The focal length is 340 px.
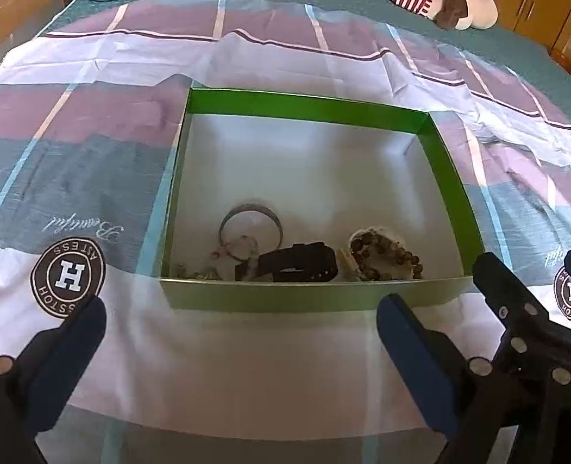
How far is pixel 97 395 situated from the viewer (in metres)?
0.217

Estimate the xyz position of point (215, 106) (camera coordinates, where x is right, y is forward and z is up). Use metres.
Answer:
(-0.071, 0.326, 0.131)

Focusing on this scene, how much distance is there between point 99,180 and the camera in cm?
31.3

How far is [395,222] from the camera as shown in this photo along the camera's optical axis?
14.06 inches

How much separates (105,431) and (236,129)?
1.077 feet

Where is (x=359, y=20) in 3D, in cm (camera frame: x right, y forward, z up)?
(17.4, 59.7, 43.9)

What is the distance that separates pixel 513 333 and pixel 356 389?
0.189 metres

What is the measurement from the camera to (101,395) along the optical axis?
21.7 centimetres

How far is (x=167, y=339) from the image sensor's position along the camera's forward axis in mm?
254

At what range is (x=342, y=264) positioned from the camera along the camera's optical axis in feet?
1.001

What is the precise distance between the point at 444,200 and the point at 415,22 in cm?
67.0

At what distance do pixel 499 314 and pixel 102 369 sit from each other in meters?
0.274

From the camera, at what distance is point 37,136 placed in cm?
32.8

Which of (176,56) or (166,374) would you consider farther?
(176,56)

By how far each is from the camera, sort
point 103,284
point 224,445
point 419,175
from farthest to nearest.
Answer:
point 419,175
point 103,284
point 224,445

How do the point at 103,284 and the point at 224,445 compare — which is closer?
the point at 224,445

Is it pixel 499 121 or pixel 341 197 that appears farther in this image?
pixel 499 121

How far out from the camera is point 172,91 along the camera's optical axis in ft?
1.272

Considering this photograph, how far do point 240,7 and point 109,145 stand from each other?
446 mm

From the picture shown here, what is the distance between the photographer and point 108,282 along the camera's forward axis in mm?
266

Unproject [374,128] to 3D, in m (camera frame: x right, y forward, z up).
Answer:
(0.106, 0.371, 0.119)

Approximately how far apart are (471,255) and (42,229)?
42.3 centimetres

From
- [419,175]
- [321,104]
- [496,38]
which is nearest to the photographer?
[321,104]
